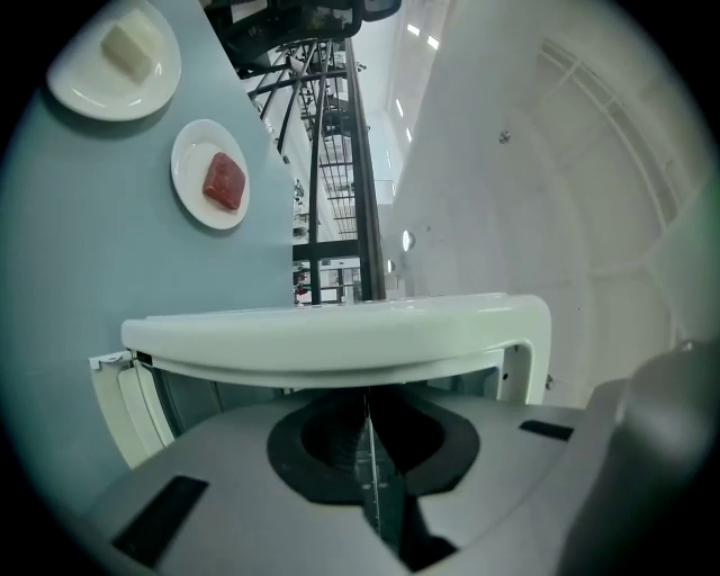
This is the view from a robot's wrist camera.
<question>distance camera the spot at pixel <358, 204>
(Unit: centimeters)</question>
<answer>58 centimeters</answer>
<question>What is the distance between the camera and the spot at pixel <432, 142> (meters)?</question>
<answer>2.22 meters</answer>
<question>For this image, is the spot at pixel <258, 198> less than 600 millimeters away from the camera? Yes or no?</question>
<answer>yes</answer>
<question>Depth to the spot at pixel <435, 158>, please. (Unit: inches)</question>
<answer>97 inches</answer>
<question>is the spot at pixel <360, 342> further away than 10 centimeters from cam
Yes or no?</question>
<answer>no</answer>
